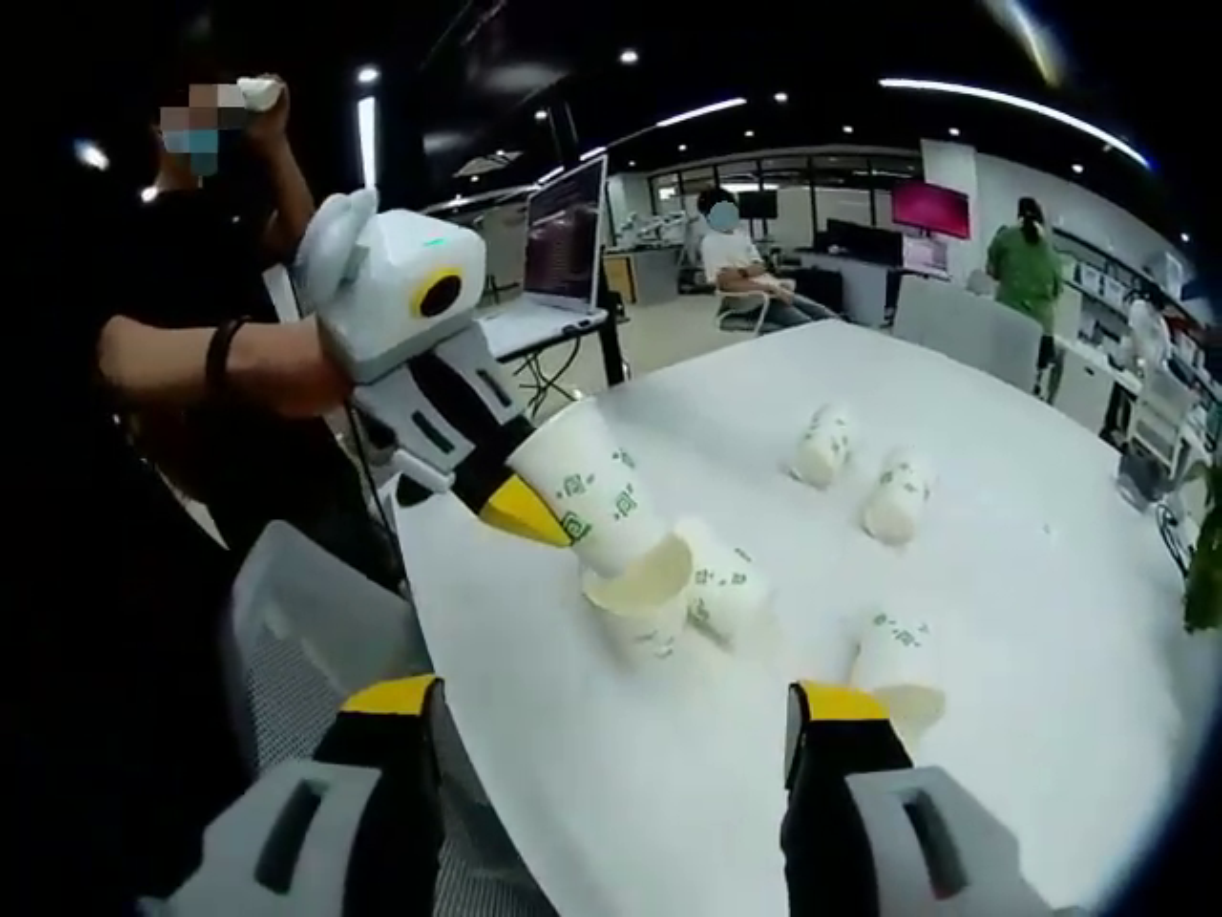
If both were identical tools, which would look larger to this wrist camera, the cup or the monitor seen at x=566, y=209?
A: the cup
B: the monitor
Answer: A
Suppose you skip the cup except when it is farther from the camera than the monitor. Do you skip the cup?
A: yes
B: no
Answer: A
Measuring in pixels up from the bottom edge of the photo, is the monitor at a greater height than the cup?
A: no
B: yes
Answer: B
